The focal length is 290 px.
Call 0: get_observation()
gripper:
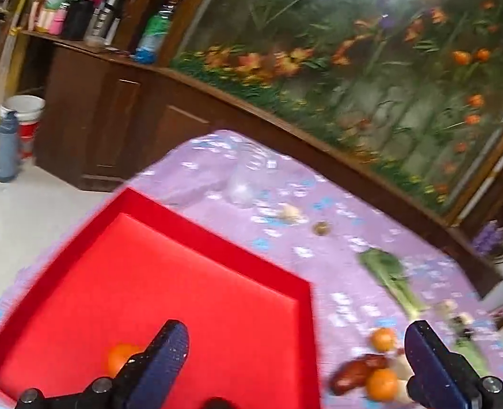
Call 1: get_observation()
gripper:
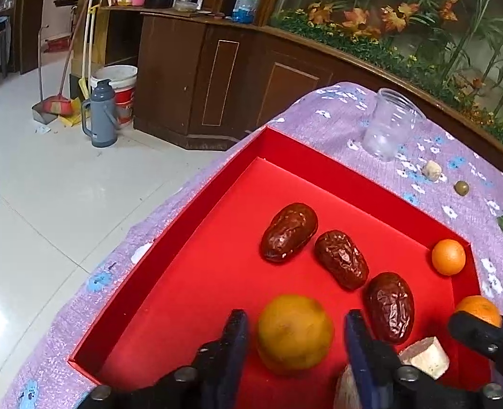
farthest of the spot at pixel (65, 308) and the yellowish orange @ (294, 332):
spot at pixel (65, 308)
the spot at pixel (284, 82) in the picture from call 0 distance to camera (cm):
132.6
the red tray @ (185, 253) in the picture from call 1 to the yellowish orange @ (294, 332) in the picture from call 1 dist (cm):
9.2
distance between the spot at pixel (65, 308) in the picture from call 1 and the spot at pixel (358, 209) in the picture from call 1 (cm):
25.3
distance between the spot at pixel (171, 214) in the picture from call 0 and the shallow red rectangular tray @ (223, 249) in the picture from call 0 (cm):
6.6
